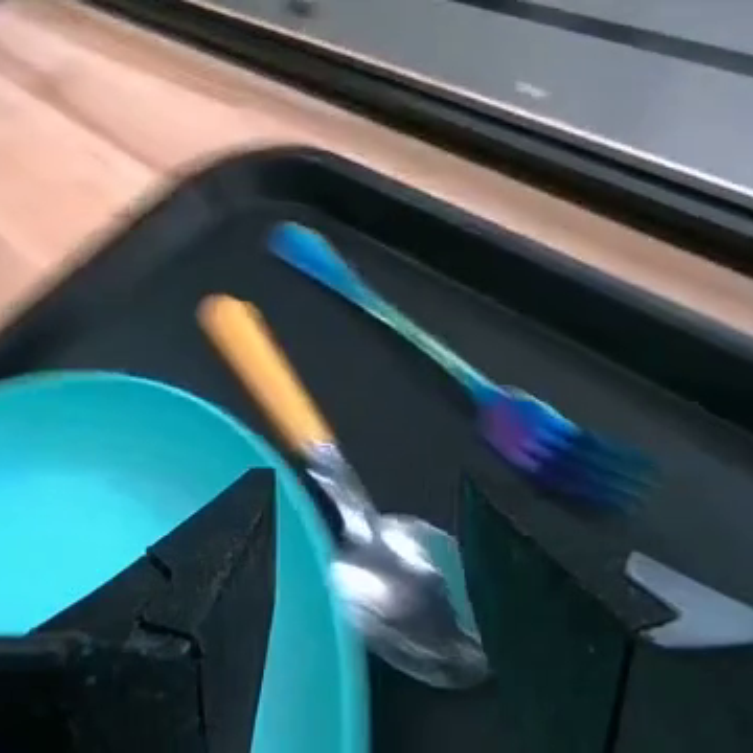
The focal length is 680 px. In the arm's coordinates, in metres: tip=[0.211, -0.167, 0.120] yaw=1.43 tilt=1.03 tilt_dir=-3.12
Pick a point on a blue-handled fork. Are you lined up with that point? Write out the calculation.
Blue-handled fork: pixel (578, 463)
Spot straight below the gripper: (454, 685)
Error right in the picture ≈ 0.051 m
Error up in the picture ≈ 0.068 m
Picture right, in the arm's axes = (cos(yaw), sin(yaw)) = (cos(1.43), sin(1.43)) = (0.140, 0.990)
Picture up, in the arm's axes = (-sin(yaw), cos(yaw)) = (-0.990, 0.140)
Move = error right * picture right + error up * picture up = 0.051 * (0.140, 0.990) + 0.068 * (-0.990, 0.140) = (-0.060, 0.060) m
New position = tip + move = (0.211, -0.167) + (-0.060, 0.060) = (0.151, -0.107) m
Distance to move = sqrt((-0.060)^2 + 0.060^2) = 0.085 m
Lined up (within 0.02 m)? 0.085 >= 0.02, so no
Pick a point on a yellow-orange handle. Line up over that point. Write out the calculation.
Yellow-orange handle: pixel (229, 316)
Spot straight below the gripper: (454, 685)
Error right in the picture ≈ -0.080 m
Error up in the picture ≈ 0.157 m
Picture right, in the arm's axes = (cos(yaw), sin(yaw)) = (cos(1.43), sin(1.43)) = (0.140, 0.990)
Picture up, in the arm's axes = (-sin(yaw), cos(yaw)) = (-0.990, 0.140)
Move = error right * picture right + error up * picture up = -0.080 * (0.140, 0.990) + 0.157 * (-0.990, 0.140) = (-0.167, -0.057) m
New position = tip + move = (0.211, -0.167) + (-0.167, -0.057) = (0.044, -0.224) m
Distance to move = sqrt((-0.167)^2 + (-0.057)^2) = 0.176 m
Lined up before the move (within 0.02 m)? 0.176 >= 0.02, so no
